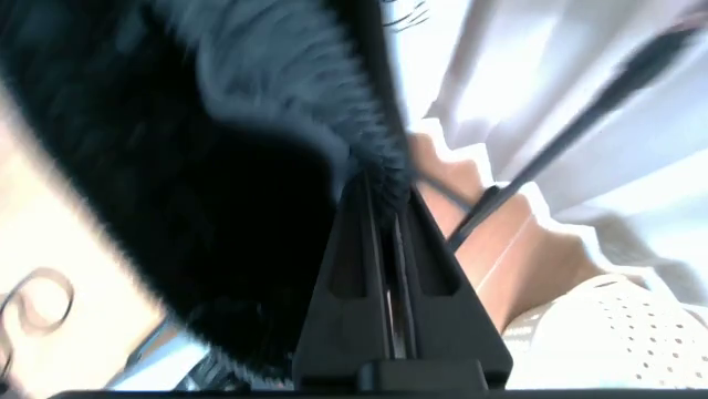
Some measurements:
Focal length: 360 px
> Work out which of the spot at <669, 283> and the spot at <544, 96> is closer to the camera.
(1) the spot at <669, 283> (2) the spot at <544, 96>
(2)
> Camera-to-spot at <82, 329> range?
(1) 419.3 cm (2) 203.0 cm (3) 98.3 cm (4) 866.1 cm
(3)
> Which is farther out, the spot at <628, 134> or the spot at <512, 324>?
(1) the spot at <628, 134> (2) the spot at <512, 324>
(2)
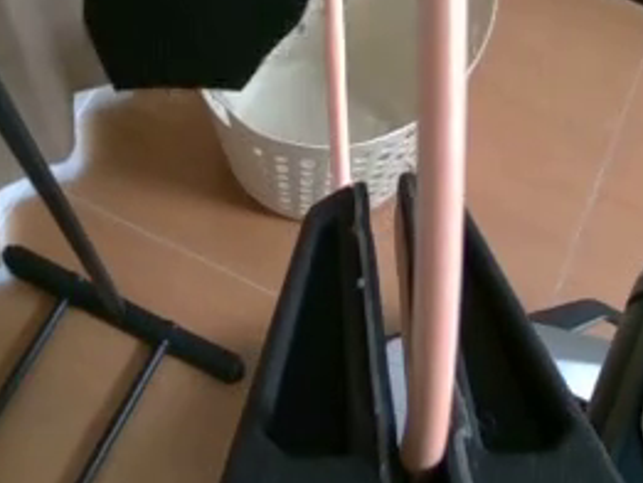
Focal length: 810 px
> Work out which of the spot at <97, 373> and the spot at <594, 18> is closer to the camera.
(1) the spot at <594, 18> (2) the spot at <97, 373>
(2)
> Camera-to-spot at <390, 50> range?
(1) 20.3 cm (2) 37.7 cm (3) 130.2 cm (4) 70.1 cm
(3)
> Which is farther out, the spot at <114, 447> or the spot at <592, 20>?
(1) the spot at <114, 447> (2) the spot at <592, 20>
(2)
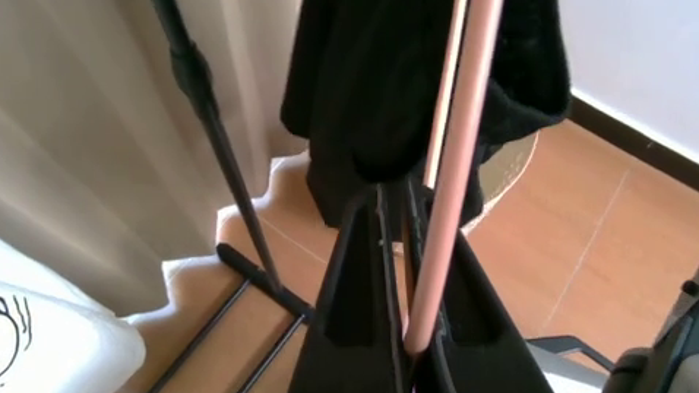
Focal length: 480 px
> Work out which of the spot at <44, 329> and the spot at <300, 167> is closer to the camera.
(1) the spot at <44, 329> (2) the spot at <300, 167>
(1)
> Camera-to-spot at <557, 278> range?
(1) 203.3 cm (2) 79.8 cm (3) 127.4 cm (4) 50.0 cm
(3)
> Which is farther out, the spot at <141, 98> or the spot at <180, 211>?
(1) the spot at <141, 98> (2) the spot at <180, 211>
(2)
